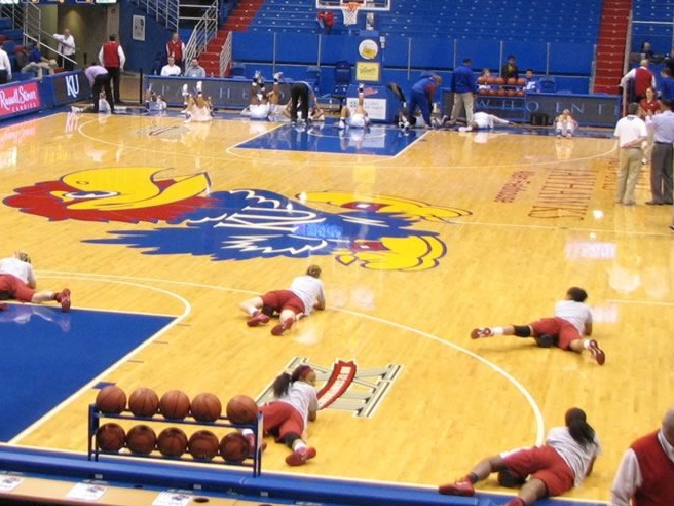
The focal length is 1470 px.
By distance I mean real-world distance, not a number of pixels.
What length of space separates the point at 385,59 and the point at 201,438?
1130 inches

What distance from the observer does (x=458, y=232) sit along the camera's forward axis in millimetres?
22369

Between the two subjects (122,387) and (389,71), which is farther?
(389,71)

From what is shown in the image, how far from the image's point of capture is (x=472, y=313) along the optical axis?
1771 cm

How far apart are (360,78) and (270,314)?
63.6ft

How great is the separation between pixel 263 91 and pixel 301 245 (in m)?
15.3

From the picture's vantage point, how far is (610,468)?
42.3 feet

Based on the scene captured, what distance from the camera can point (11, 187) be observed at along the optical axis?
24.8 metres

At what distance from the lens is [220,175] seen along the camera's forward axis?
26714mm

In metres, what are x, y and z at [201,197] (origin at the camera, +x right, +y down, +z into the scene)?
(-2.24, -0.91, 24.39)

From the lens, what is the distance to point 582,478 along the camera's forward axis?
12.5m

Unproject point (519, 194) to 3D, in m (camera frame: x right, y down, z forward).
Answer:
(3.11, -1.02, 25.77)

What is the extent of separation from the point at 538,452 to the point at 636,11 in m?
30.4

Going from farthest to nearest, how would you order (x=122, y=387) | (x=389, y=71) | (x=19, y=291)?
(x=389, y=71), (x=19, y=291), (x=122, y=387)

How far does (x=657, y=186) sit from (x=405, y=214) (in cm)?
453

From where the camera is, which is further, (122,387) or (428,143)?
(428,143)

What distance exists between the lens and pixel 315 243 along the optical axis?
21.2m

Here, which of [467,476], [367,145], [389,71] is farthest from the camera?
[389,71]

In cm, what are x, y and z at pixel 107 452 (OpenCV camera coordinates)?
(-175, 152, 1128)

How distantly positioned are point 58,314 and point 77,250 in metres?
3.36

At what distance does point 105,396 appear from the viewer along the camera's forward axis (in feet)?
36.9

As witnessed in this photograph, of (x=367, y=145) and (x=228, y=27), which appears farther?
(x=228, y=27)

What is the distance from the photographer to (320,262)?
1998cm
